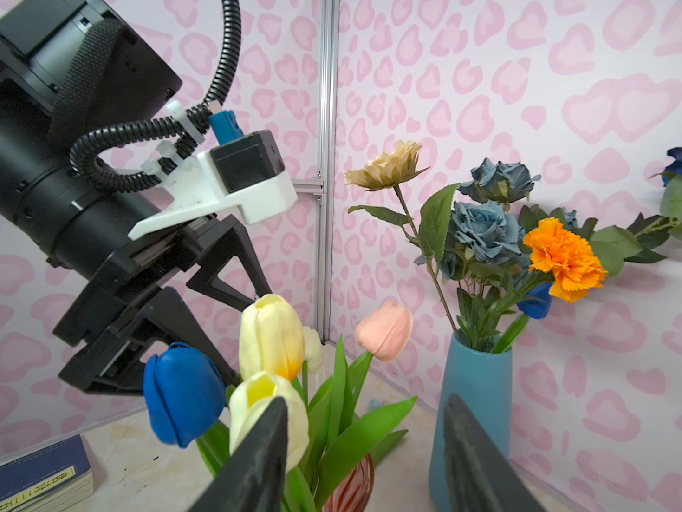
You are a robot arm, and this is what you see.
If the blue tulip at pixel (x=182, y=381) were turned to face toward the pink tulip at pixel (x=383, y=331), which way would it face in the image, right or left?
Right
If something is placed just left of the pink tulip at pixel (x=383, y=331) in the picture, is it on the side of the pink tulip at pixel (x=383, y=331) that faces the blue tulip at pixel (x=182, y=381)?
Yes
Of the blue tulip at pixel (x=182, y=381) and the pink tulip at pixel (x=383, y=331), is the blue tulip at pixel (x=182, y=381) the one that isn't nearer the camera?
No
